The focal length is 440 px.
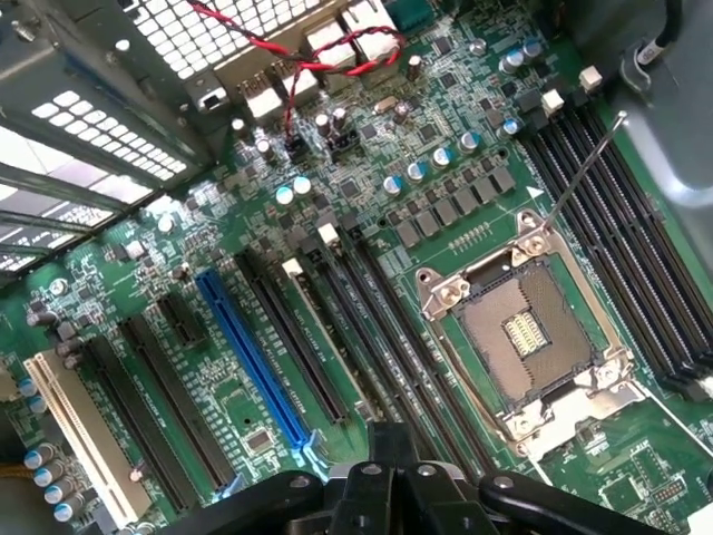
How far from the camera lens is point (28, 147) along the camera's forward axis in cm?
12.6

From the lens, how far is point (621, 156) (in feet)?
0.670

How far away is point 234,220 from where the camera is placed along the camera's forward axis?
0.208m

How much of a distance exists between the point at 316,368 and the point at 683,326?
0.174 meters

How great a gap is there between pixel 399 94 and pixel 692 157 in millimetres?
132

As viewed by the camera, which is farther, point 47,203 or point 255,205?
point 255,205

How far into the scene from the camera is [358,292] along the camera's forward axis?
0.667 ft

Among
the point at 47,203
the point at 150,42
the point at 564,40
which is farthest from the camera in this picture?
the point at 564,40

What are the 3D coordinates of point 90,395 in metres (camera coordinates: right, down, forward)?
(-0.125, 0.058, 0.205)

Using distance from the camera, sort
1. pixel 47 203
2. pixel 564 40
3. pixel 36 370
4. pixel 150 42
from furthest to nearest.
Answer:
pixel 564 40, pixel 36 370, pixel 47 203, pixel 150 42

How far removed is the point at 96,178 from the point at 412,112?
13.9 centimetres

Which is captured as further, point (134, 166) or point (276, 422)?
point (276, 422)

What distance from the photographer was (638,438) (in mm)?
209

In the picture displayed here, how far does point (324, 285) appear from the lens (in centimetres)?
20.5

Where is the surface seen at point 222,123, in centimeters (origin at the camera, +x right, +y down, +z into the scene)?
(-6.2, -7.0, 20.4)

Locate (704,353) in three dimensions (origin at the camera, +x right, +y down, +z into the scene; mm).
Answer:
(165, 38, 205)

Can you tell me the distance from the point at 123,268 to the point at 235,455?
104 mm

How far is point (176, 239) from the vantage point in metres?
0.207

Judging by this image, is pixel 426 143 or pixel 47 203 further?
pixel 426 143

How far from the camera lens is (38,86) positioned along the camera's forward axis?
105mm

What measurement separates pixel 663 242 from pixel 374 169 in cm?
14.1

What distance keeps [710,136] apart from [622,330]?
0.299 ft

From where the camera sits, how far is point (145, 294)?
20.7cm
